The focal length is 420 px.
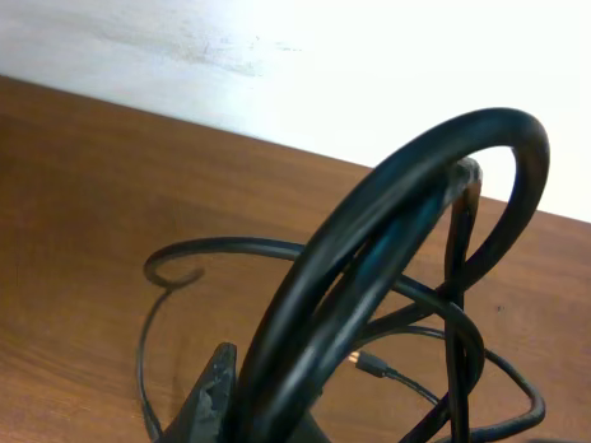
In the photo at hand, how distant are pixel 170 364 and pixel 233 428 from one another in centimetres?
44.4

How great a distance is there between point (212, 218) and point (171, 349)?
0.619 ft

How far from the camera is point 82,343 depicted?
0.455m

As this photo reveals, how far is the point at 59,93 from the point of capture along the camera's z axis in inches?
25.50

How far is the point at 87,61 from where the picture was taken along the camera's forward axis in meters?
0.602

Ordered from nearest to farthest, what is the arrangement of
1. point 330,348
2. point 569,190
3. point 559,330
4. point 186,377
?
point 330,348
point 186,377
point 559,330
point 569,190

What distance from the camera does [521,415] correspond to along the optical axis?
1.680 feet

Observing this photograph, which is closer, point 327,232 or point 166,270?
point 327,232

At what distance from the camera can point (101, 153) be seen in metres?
0.600

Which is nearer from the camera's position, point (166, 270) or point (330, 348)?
point (330, 348)

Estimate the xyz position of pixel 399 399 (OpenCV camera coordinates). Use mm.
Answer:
(120, 208, 496)

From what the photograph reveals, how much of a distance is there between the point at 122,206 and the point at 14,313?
0.618 ft

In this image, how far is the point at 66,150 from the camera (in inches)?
23.28

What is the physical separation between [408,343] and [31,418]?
0.441 meters

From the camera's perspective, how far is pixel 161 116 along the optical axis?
661 mm

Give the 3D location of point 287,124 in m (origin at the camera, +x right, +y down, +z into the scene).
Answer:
(-0.014, -0.151, 0.642)

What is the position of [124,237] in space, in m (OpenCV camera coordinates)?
(-0.230, 0.021, 0.535)

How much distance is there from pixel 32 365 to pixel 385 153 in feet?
1.817

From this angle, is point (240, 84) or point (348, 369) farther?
point (240, 84)

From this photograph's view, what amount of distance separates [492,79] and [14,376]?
2.146 ft

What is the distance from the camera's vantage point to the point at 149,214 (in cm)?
56.0

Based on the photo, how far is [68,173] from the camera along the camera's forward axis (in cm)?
57.0

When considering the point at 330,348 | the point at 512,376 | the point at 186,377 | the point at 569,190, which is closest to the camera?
the point at 330,348
